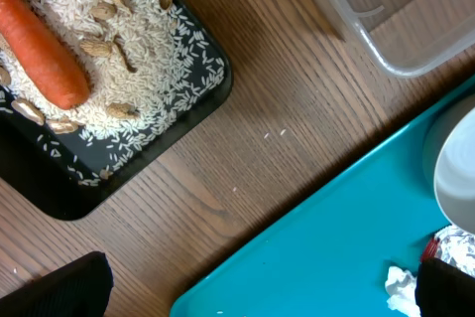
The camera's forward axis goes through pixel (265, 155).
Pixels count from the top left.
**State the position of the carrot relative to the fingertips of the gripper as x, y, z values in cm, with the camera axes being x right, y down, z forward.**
(-14.4, -9.5, 11.9)

